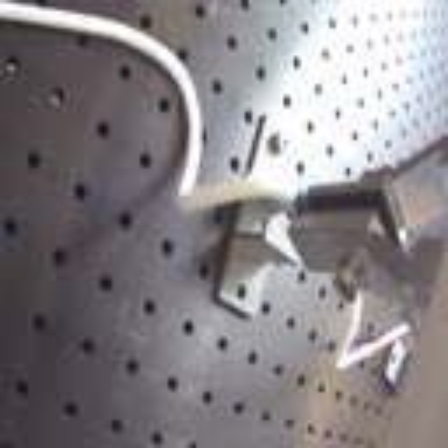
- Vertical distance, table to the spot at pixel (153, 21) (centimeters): 0.0
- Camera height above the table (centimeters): 16.8
